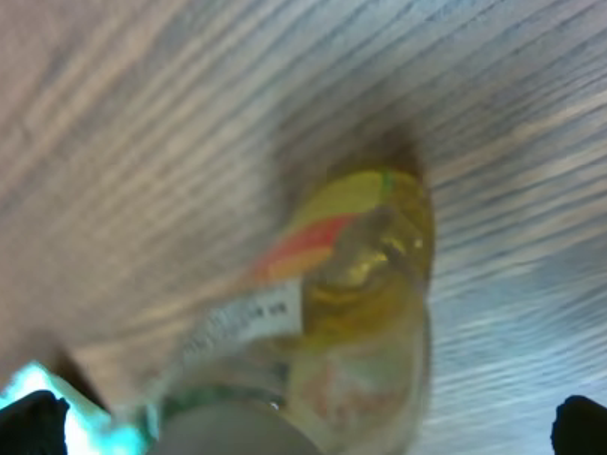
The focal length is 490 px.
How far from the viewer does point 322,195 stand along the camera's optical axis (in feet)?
0.632

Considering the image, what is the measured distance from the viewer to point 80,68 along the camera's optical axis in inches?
8.37

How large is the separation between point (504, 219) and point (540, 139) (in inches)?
1.29

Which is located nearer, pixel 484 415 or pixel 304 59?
pixel 304 59

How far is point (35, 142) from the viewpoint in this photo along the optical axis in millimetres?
230

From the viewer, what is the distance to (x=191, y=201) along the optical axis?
0.721 feet

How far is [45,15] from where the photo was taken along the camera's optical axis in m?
0.209

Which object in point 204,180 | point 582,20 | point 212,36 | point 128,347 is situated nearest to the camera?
point 582,20

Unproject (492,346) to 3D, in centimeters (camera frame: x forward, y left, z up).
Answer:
(20.8, -8.3, -5.2)

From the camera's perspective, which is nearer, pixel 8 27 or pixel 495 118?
pixel 495 118

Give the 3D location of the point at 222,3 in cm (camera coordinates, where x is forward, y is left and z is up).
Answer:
(19.0, 3.1, 8.6)

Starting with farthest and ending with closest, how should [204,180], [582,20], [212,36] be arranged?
[204,180], [212,36], [582,20]

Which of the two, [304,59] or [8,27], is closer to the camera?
[304,59]

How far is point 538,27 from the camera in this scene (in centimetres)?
16.7

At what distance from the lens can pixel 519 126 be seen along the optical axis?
0.584 ft

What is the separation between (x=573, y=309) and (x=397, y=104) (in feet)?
0.362

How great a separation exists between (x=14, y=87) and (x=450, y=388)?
0.240 metres

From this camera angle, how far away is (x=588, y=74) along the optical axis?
0.167 meters

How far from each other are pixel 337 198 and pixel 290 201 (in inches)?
1.23

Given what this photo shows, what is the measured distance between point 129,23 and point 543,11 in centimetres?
15.7

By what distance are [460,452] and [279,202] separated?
0.148m

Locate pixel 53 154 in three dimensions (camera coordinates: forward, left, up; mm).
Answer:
(229, 115, 33)

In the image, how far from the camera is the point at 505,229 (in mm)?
191
